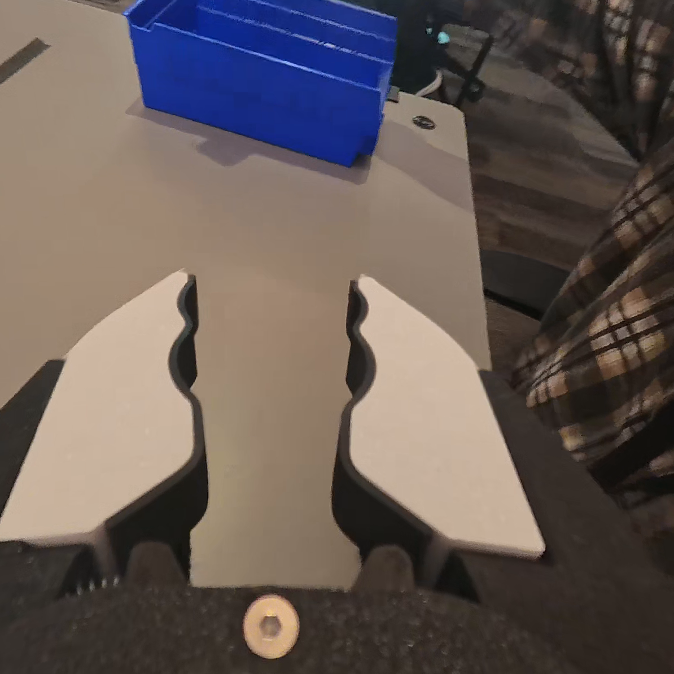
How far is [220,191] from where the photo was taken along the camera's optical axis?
0.463 m

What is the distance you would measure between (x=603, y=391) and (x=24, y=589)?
0.428 meters

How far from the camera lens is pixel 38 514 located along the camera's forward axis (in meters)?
0.060

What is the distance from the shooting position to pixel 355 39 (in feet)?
1.979

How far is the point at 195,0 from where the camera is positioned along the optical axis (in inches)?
22.68

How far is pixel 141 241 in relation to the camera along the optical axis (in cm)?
39.5

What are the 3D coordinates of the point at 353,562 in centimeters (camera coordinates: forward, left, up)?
(30.0, -0.6, -14.2)

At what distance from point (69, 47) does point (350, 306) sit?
26.30 inches

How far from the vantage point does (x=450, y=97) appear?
2.384 m

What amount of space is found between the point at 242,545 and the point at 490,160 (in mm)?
2216

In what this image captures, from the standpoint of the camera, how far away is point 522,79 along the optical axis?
277.9 centimetres

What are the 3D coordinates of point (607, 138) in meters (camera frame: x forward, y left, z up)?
(2.592, -1.394, 1.071)

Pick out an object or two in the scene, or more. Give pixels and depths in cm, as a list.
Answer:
- plaid sleeve [613,66]: 42.4 cm
- blue box [262,66]: 45.1 cm

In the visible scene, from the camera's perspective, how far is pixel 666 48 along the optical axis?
0.396 metres
